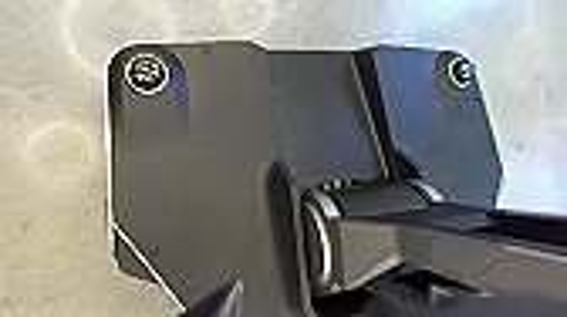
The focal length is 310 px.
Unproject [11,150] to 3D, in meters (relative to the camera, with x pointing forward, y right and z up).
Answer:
(0.619, -0.550, 0.017)

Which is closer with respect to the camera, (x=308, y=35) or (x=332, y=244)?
(x=332, y=244)

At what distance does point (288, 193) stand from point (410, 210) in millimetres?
152

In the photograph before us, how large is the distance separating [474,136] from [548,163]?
2.592 feet

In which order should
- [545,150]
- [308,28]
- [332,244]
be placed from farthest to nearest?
[545,150] > [308,28] > [332,244]

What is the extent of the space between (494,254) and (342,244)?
0.155 metres

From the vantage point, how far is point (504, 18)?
1.073m

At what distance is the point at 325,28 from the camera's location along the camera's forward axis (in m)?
0.829

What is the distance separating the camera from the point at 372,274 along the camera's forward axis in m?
0.321

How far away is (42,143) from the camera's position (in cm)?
64.0

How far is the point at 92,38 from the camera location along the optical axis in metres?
0.678

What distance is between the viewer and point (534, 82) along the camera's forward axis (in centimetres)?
108.1

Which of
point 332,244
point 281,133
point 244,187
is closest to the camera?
point 332,244

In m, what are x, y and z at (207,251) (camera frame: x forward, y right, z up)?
(0.394, -0.098, -0.119)

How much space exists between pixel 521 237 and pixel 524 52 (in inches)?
42.90

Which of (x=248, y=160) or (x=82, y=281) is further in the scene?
(x=82, y=281)

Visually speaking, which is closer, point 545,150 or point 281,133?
point 281,133

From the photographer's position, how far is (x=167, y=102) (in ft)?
1.381

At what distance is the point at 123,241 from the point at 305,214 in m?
0.236

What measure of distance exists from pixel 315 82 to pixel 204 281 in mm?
364

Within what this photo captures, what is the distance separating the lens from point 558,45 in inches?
43.76

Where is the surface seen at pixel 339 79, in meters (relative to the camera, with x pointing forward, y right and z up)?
(0.557, 0.101, 0.145)

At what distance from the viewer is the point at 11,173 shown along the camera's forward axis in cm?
62.0
